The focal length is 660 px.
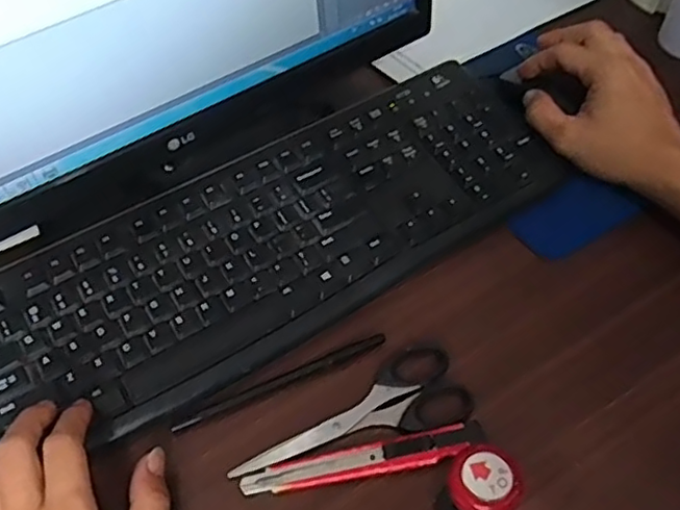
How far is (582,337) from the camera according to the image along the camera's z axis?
1.482 ft

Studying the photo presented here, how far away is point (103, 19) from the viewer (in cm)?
44.9

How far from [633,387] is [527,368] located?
0.066 m

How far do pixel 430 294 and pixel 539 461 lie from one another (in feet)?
0.414

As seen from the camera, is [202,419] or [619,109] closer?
[202,419]

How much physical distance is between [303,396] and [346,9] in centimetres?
26.6

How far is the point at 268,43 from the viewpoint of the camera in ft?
1.533

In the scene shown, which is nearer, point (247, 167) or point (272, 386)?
point (272, 386)

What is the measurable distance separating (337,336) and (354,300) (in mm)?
30

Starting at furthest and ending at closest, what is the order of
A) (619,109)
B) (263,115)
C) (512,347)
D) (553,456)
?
(263,115)
(619,109)
(512,347)
(553,456)

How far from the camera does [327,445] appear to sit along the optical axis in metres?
0.405

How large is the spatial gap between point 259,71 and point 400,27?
127 millimetres

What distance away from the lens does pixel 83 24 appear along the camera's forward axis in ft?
1.468

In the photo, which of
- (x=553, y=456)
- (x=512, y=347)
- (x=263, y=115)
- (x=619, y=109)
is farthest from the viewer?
(x=263, y=115)

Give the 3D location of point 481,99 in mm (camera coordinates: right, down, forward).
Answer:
(116, -128, 550)

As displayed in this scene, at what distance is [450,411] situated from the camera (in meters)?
0.419

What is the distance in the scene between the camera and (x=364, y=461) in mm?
394

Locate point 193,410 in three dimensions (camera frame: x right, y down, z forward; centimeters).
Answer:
(-9.3, 9.9, 41.7)

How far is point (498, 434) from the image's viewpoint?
1.362 ft

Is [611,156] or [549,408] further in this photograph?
[611,156]

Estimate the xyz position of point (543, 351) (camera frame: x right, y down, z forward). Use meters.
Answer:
(0.134, 0.064, 0.447)

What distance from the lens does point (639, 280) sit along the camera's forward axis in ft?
1.547

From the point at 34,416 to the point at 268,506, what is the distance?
0.143m
